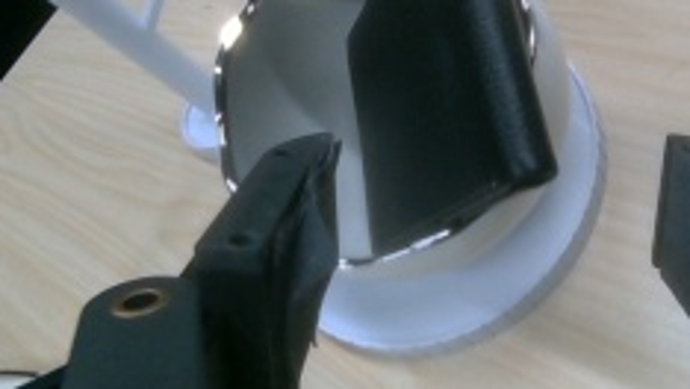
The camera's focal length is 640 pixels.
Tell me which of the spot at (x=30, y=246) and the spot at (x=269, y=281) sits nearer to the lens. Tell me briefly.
The spot at (x=269, y=281), it seems.
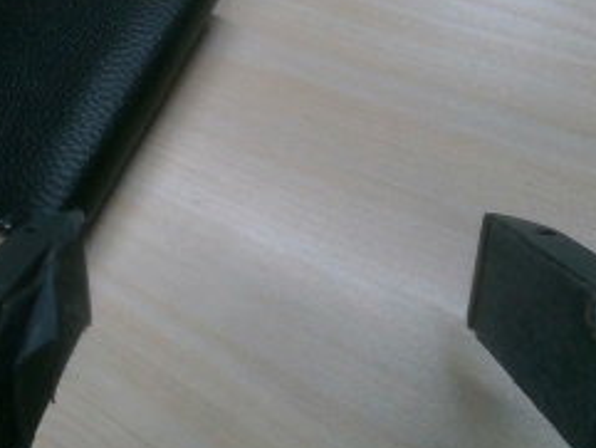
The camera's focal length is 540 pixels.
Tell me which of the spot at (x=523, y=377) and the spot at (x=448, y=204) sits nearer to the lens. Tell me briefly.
The spot at (x=523, y=377), it seems.
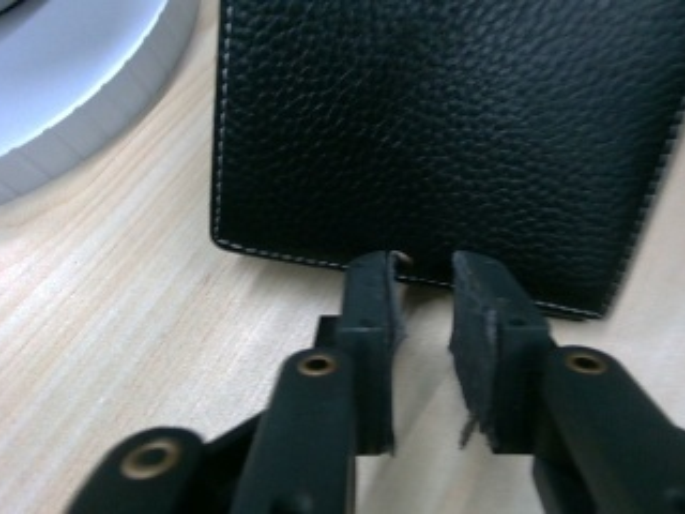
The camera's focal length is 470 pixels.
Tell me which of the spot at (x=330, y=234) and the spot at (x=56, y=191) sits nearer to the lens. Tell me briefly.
The spot at (x=330, y=234), it seems.
